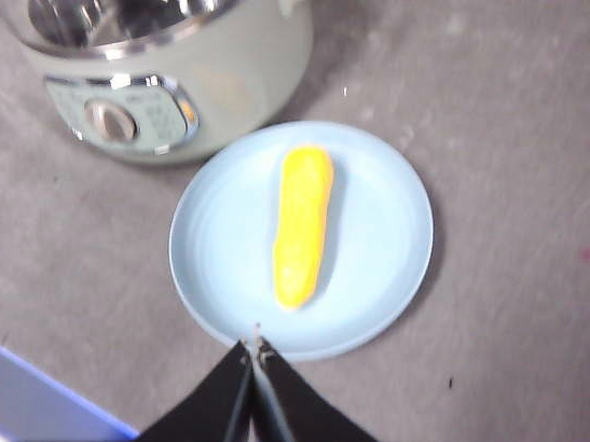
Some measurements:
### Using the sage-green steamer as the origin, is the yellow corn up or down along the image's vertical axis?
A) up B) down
B

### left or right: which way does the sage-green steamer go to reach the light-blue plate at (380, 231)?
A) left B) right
B

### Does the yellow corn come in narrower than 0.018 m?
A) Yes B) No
B

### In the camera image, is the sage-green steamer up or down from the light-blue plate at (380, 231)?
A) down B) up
B

